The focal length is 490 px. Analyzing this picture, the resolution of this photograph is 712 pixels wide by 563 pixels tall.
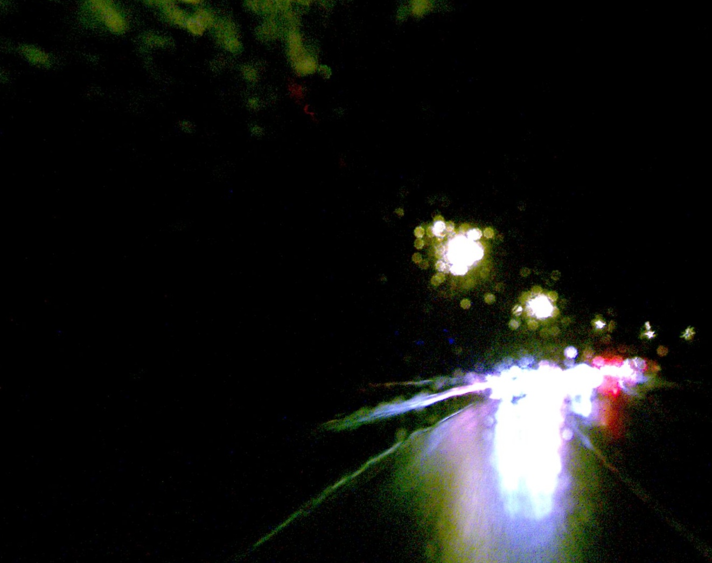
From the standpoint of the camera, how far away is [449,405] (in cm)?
1867

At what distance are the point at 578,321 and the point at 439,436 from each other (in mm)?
10348

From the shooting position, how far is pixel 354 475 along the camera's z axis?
24.9 feet

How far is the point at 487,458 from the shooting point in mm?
8358

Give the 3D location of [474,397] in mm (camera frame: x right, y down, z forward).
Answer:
(5660, 5609, 23432)

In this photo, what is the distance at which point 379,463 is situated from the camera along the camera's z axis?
334 inches

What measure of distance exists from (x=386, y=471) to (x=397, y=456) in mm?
1291

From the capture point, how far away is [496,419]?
47.9ft

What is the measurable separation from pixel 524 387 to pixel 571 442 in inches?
538

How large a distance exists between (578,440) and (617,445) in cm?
105

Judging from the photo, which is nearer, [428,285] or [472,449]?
[472,449]

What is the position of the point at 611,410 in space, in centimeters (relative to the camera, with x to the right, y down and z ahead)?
(852, 424, 1496)

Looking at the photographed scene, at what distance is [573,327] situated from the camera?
201 centimetres

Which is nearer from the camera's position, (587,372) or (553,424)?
(553,424)

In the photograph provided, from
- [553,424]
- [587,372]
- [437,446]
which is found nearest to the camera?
[437,446]

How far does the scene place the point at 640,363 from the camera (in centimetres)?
6357

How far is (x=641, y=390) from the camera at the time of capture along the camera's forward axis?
2283 cm

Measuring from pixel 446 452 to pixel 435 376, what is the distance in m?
20.2

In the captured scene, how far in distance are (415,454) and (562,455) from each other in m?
2.89

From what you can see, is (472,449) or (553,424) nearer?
(472,449)

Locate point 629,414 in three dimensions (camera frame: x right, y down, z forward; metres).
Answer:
(8.44, 4.00, 13.65)

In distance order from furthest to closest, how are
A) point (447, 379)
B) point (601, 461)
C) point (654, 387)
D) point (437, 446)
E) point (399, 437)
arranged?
point (447, 379) > point (654, 387) > point (399, 437) > point (437, 446) > point (601, 461)

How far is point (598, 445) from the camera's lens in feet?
28.7
